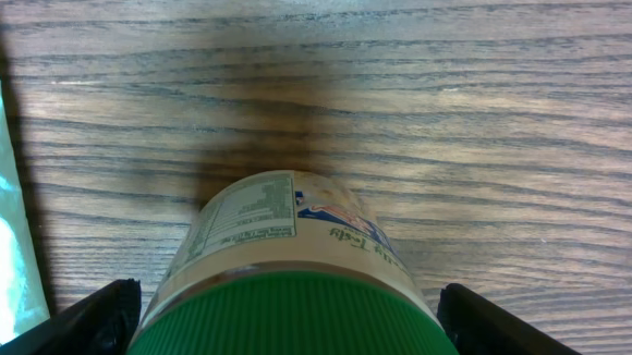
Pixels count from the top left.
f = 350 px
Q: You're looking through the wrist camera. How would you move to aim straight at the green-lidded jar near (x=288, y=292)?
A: 0.0 inches to the left, then 1.2 inches up
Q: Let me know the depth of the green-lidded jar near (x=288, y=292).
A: 2.2 inches
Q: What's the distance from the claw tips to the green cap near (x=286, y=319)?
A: 1.8 inches
